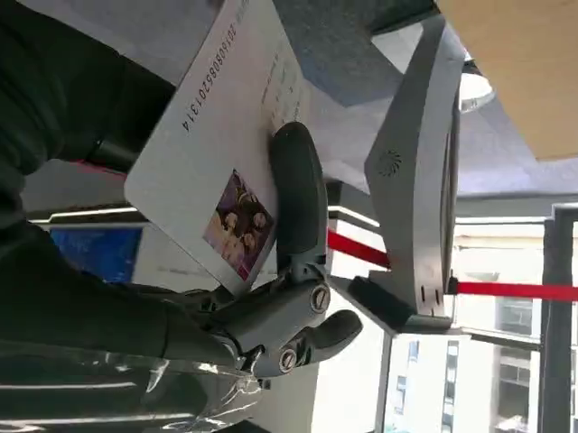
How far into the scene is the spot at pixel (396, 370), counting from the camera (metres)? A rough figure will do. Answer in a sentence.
Looking through the camera, the spot at pixel (396, 370) is about 3.65 metres away.
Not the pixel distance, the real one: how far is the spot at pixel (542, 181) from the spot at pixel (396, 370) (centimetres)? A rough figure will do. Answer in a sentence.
The vector from the spot at pixel (542, 181) to the spot at pixel (396, 370) has a length of 211 centimetres.
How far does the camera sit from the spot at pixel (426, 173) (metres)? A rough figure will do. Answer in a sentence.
Along the camera's viewing axis, the spot at pixel (426, 173) is 1.24 metres out.
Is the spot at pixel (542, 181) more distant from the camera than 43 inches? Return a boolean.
true
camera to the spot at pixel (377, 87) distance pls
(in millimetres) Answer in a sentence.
The spot at pixel (377, 87) is at a depth of 1790 millimetres.
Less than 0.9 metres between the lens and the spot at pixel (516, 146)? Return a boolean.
false
